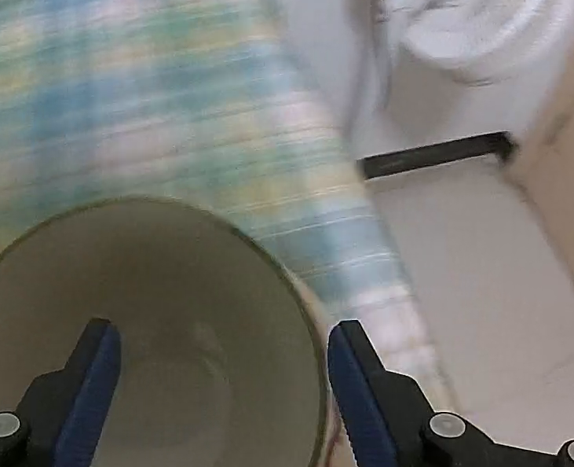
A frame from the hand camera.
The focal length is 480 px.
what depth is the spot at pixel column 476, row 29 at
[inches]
21.0 inches
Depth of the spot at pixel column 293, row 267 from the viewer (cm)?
30.1 centimeters
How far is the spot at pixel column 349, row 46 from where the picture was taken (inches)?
32.6 inches
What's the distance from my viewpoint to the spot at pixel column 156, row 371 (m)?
0.162 meters
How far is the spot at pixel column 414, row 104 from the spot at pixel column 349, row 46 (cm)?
28.6 centimeters
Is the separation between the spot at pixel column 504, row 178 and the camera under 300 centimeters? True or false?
true
